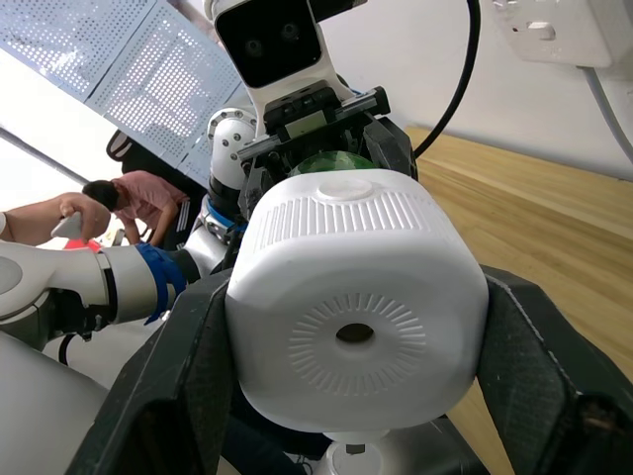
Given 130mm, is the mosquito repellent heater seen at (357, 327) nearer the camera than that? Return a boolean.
True
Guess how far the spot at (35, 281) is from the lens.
Close to 26.2cm.
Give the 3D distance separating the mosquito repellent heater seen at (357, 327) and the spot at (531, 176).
Just about 44.7cm.
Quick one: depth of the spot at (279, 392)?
9.0cm or so.
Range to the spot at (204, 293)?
I'd say 8.1cm.
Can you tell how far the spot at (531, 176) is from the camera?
Maybe 45.1cm.
